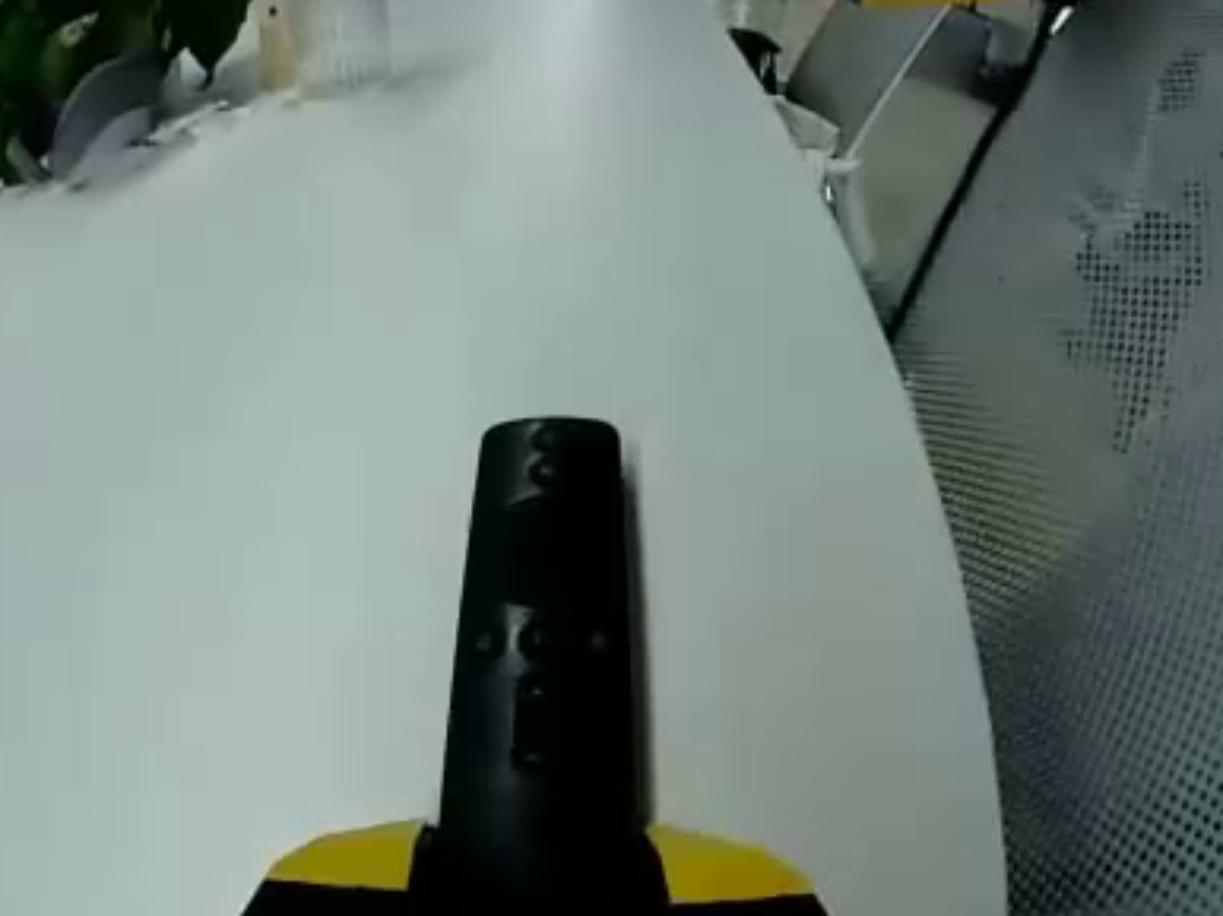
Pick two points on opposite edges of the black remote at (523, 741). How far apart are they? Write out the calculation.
Physical size: about 3.5 cm
Endpoints: (448, 741), (635, 741)
Size in pixels = 635 - 448 = 187 px
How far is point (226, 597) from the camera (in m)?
0.16
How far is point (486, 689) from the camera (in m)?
0.12
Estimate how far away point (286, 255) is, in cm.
27.0
